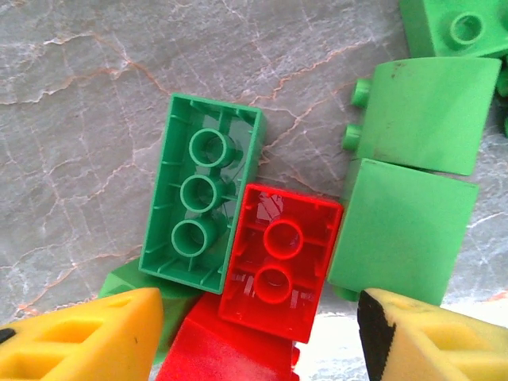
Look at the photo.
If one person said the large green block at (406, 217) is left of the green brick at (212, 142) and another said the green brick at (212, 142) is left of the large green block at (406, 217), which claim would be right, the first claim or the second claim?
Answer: the second claim
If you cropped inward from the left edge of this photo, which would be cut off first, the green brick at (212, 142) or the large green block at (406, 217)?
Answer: the green brick
